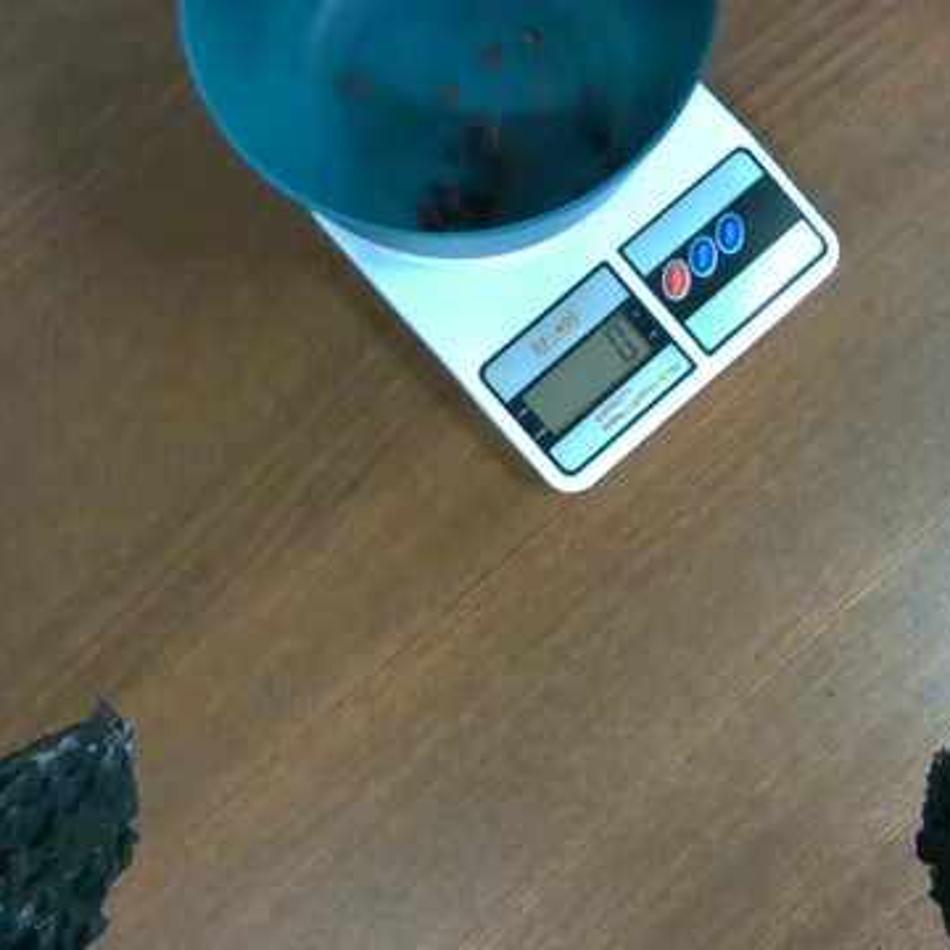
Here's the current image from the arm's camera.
the scale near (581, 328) L-R distance from jaws: 14 millimetres to the right
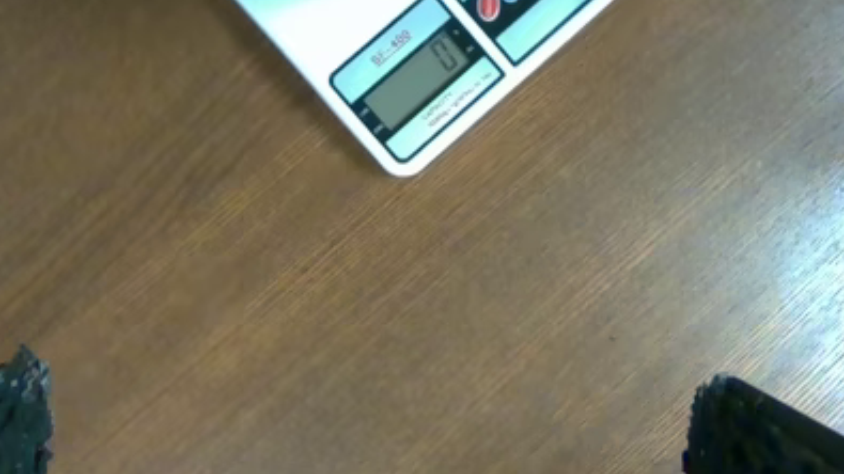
the scale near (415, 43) L-R distance from jaws: 16 millimetres to the right
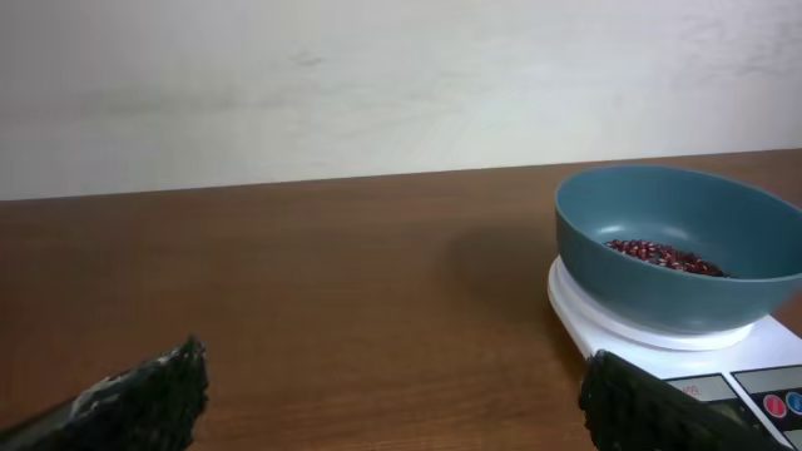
the bowl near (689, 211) L-R distance from jaws: 251 millimetres to the right
